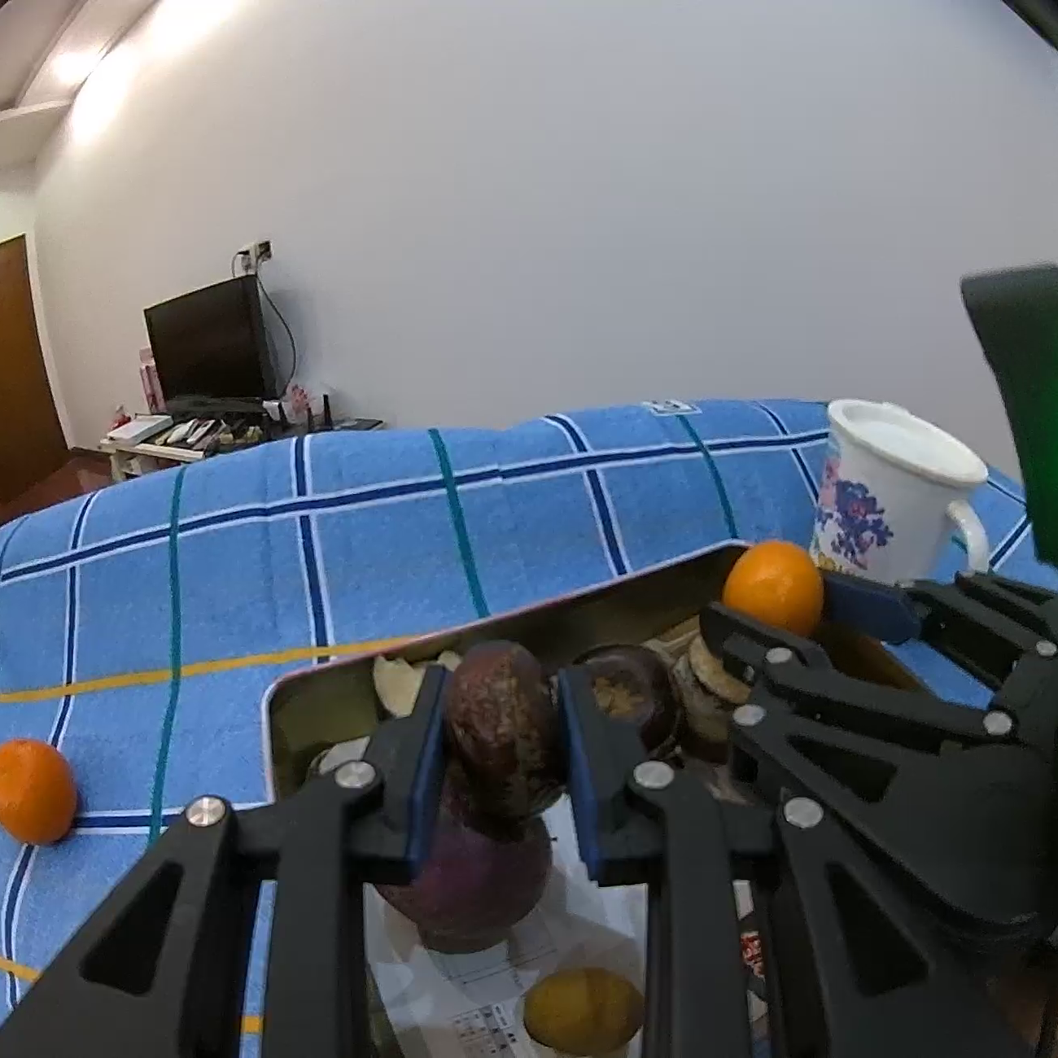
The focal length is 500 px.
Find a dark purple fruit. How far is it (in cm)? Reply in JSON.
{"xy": [503, 725], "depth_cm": 9.3}
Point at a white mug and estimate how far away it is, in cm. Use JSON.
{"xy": [896, 479], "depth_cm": 17.4}
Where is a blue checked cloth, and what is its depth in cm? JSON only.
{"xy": [331, 538], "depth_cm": 24.1}
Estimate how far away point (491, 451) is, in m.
0.26
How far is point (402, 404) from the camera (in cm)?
144.0
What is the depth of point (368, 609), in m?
0.23
